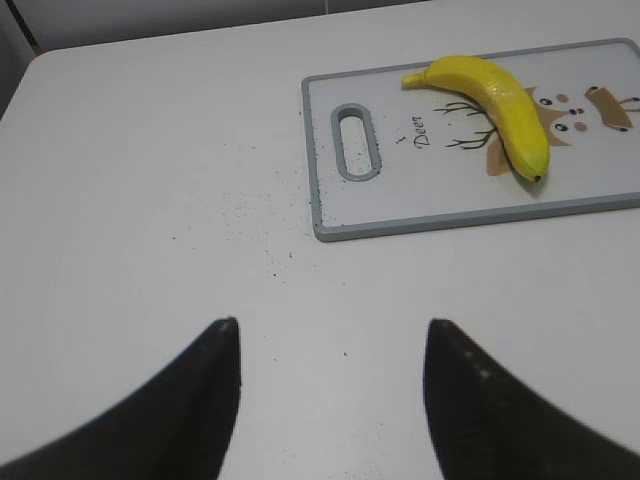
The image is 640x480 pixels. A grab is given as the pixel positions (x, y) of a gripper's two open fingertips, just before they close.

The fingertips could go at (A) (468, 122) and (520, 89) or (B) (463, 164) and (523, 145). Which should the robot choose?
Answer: A

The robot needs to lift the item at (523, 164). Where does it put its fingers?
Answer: [[469, 134], [535, 95]]

